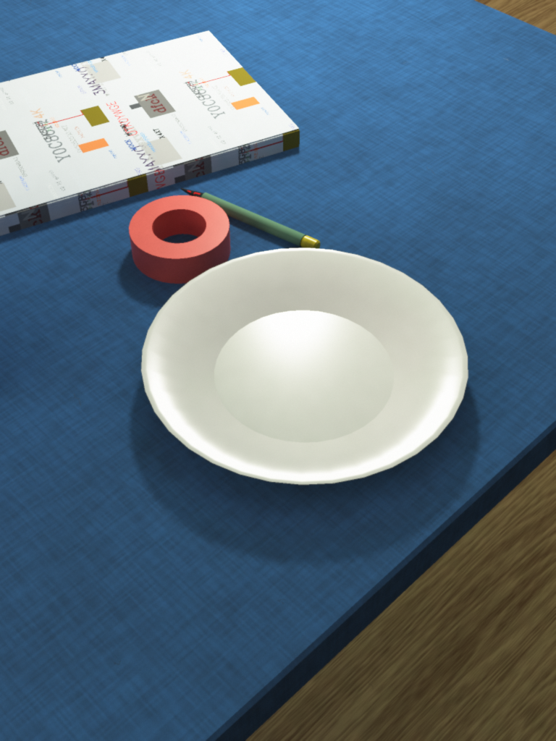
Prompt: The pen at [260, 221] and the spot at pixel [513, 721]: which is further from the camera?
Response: The spot at pixel [513, 721]

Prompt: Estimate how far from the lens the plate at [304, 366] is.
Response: 0.533 meters

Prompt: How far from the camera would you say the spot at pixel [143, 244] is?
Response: 0.579 meters

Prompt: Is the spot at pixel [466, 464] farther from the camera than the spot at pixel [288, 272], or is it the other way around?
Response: The spot at pixel [288, 272]

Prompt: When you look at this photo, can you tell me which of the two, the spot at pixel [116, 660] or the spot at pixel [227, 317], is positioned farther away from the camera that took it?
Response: The spot at pixel [227, 317]

